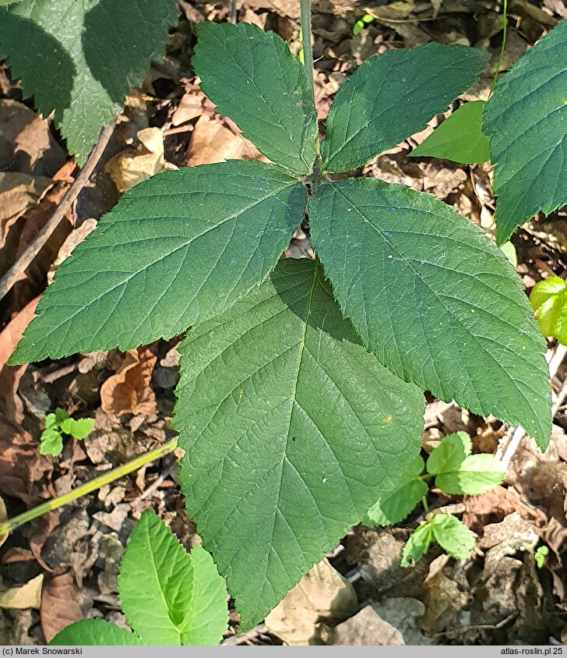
Width across the green leaflet located at (287, 434), please. Use cm. Reply in plain English. Answer: Looks like 6 cm.
Please tell me whether the green leaflet located at (287, 434) or the dry brown leaf located at (312, 605) is farther from the camera. Reply in plain English. Answer: The dry brown leaf lies farther out.
length the green leaflet located at (287, 434) please
Use cm. Reply in plain English. Answer: It comes to about 9 cm.
